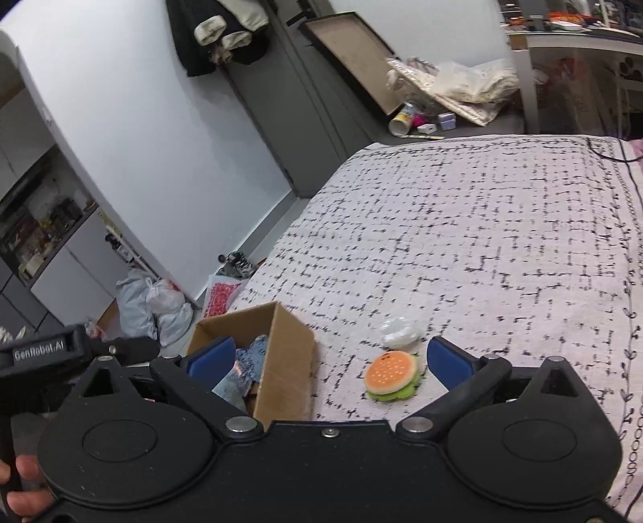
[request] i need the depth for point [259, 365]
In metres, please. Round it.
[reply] It's roughly 0.36 m from the lens.
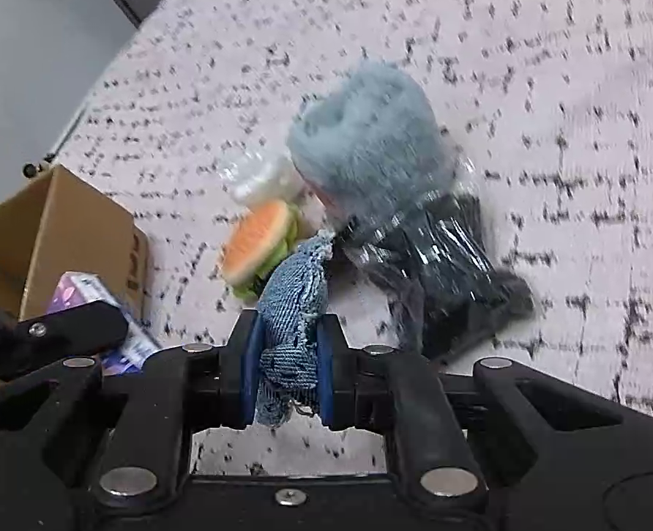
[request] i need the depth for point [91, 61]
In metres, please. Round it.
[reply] It's roughly 1.50 m from the lens.
